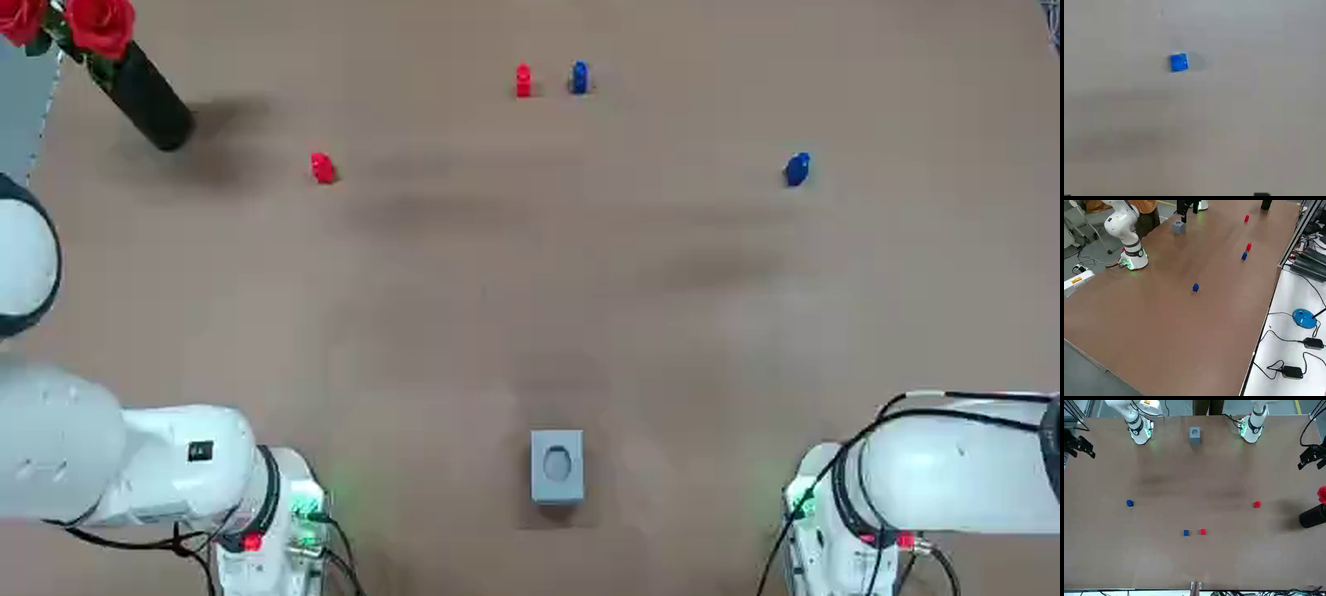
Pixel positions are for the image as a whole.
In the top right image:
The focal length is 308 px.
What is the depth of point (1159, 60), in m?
0.629
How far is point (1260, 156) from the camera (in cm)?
66.2
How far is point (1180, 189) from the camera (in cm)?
67.3
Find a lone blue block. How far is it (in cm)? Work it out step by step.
Pixel: (1178, 61)
Endpoints: (1168, 63), (1188, 61)
Apparent span = √((1188 - 1168)² + (63 - 61)²) = 20 px
Actual span ≈ 4.1 cm
Depth = focal length · actual span / apparent span = 308 · 4.1 / 20 = 63.1 cm
